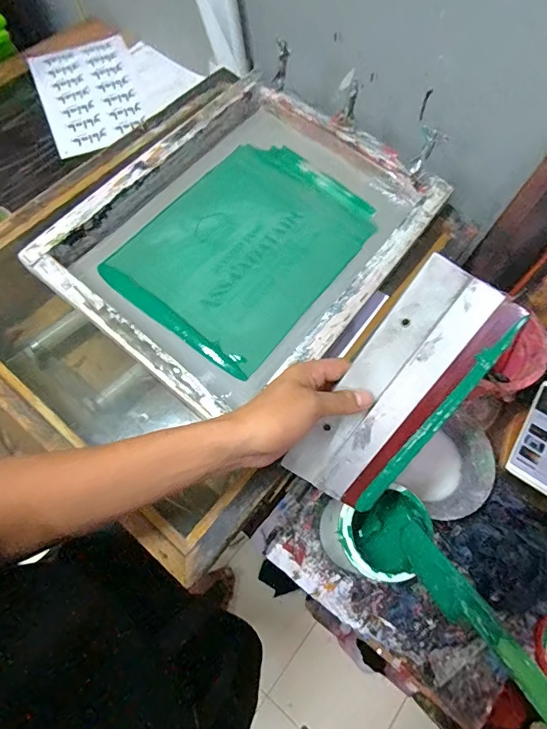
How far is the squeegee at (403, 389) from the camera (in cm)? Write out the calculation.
Opposite edges: (483, 281), (327, 495)
True size ≈ 24.4 cm
Apparent size = √((483 − 327)² + (495 − 281)²) = 265 px
Focal length ≈ 410 px
Distance from the camera = focal length × true size / apparent size = 410 × 24.4 / 265 = 37.8 cm
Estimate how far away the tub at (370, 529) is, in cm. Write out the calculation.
Opposite edges: (319, 534), (433, 534)
True size ≈ 13.9 cm
Apparent size = 433 − 319 = 114 px
Distance from the camera = focal length × true size / apparent size = 410 × 13.9 / 114 = 50.0 cm
